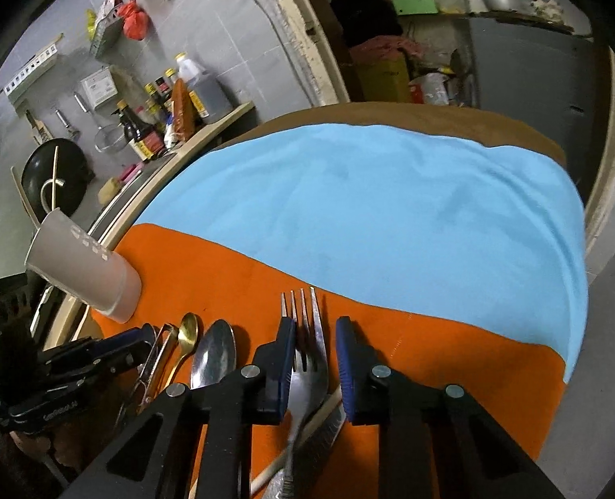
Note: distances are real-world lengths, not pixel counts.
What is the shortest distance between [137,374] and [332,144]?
249 mm

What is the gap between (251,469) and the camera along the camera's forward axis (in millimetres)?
81

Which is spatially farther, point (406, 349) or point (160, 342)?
point (160, 342)

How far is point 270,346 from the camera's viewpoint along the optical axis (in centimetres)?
9.5

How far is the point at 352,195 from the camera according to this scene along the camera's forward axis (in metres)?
0.158

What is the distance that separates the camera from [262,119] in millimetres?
641

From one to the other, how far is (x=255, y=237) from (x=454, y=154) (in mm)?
156

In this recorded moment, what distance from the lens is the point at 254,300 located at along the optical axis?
14.4 centimetres

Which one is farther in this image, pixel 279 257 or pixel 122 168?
pixel 122 168

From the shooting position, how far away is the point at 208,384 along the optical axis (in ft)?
0.355

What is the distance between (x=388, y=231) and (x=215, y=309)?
4.66 inches

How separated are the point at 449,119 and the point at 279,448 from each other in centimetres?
26.5

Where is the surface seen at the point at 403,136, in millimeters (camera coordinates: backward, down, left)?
(-171, -90, -76)

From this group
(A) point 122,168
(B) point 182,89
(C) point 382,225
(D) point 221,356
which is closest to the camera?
(D) point 221,356

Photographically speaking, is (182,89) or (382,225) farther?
(182,89)

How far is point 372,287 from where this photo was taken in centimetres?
12.0

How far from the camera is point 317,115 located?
249mm

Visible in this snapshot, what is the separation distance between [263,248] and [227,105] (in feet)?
2.026

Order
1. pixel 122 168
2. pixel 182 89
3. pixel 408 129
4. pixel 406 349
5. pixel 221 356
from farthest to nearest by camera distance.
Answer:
pixel 122 168 → pixel 182 89 → pixel 408 129 → pixel 221 356 → pixel 406 349

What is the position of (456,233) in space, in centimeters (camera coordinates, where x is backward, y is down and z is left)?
(-11.5, -0.9, -8.0)

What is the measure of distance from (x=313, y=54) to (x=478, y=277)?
1.839 feet

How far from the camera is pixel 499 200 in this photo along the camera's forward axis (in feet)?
0.371

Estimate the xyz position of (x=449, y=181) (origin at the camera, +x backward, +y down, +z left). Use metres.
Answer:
(-0.135, -0.045, -0.090)
